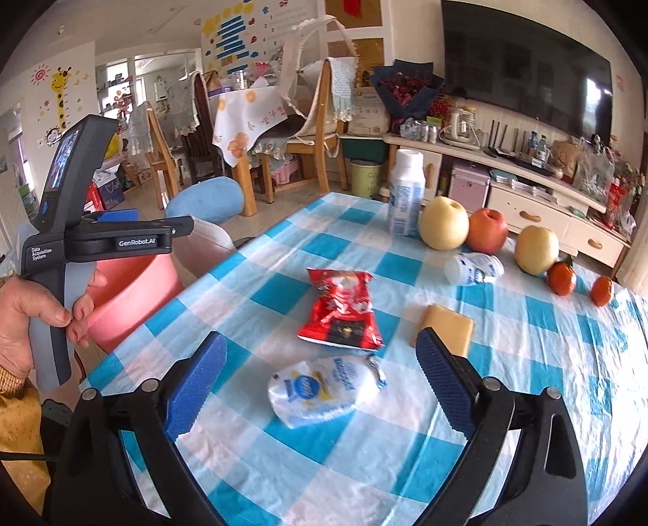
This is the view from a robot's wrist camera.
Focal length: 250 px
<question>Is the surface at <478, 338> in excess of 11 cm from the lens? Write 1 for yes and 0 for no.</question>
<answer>1</answer>
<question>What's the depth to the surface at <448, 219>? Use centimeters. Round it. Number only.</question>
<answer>31</answer>
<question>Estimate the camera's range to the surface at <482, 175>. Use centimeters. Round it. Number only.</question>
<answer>103</answer>
